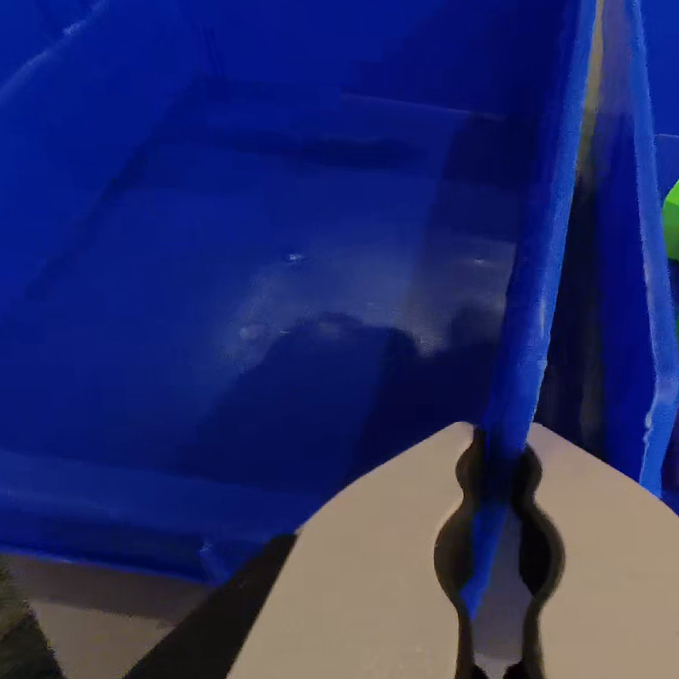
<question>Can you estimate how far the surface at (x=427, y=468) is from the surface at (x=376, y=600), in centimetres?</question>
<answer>I'd say 3.2 centimetres.</answer>
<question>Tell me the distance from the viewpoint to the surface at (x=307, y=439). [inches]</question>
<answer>Approximately 8.8 inches.</answer>
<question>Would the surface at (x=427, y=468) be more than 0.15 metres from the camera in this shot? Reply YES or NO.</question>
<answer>NO</answer>
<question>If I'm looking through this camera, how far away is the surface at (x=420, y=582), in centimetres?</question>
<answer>Estimated at 8.2 centimetres.</answer>
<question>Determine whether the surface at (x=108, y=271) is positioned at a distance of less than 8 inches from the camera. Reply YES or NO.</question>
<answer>NO</answer>
